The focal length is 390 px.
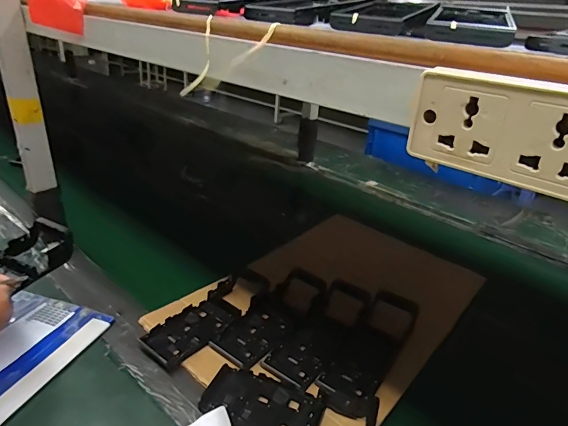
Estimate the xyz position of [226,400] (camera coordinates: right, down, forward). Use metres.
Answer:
(-0.073, 0.244, 0.515)

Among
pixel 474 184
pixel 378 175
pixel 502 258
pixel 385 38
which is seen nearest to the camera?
pixel 385 38

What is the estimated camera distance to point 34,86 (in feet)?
2.44

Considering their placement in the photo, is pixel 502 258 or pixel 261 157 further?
pixel 261 157

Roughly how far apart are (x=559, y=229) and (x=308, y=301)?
0.94 m

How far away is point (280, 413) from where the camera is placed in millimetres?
505

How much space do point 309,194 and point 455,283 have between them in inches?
33.15

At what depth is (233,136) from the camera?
2.01 m

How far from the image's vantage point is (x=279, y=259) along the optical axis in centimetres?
78.6

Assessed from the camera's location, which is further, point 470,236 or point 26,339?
point 470,236

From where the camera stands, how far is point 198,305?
688 mm

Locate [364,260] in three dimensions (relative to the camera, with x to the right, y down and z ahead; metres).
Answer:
(0.156, 0.092, 0.752)

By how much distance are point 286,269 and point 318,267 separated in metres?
0.06

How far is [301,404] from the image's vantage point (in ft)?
1.70

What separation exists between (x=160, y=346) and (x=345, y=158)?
121.6cm

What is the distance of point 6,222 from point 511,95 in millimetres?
1084

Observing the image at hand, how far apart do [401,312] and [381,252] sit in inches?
5.04

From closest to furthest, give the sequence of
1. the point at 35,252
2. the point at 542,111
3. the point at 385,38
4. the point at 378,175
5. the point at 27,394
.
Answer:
the point at 542,111 < the point at 385,38 < the point at 27,394 < the point at 35,252 < the point at 378,175

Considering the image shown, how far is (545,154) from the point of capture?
0.19 metres

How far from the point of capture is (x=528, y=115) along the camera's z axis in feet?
0.62

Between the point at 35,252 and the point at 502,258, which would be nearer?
the point at 35,252

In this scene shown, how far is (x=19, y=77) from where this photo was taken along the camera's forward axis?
73.4 centimetres

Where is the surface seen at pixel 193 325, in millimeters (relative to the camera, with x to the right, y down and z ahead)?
(-146, 182, 645)
